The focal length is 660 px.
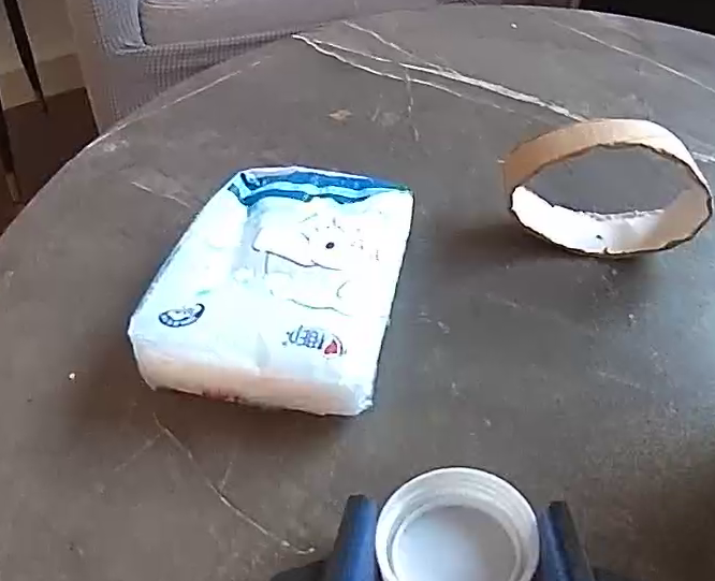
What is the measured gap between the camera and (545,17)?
331 mm

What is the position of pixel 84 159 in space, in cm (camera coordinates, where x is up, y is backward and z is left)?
(5.2, -23.8, 10.7)

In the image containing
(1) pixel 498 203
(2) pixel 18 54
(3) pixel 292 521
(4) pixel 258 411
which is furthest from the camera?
(2) pixel 18 54

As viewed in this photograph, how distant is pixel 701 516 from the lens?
0.403 feet

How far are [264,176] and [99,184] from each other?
0.076 metres

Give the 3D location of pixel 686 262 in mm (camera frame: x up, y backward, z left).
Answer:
(10, -183, -99)

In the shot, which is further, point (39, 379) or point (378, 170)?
point (378, 170)

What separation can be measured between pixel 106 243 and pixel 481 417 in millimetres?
129

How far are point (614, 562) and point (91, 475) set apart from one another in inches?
4.57

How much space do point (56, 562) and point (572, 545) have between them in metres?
0.106

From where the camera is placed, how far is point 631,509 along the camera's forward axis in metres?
0.126

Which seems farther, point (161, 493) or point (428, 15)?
point (428, 15)

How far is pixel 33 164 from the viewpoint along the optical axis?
49.45 inches

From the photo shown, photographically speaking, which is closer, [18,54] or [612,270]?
[612,270]

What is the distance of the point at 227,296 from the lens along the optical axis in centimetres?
14.9

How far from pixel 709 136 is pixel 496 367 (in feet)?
0.525

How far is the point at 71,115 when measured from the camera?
139.5cm

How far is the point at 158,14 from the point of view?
0.871 meters

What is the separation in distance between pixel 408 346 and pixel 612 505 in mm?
63

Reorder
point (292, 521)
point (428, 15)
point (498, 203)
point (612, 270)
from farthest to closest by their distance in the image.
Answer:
point (428, 15) → point (498, 203) → point (612, 270) → point (292, 521)

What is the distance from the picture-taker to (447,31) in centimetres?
31.1

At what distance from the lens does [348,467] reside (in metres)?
0.139

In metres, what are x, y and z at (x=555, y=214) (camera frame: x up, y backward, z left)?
(0.024, -0.192, -0.059)
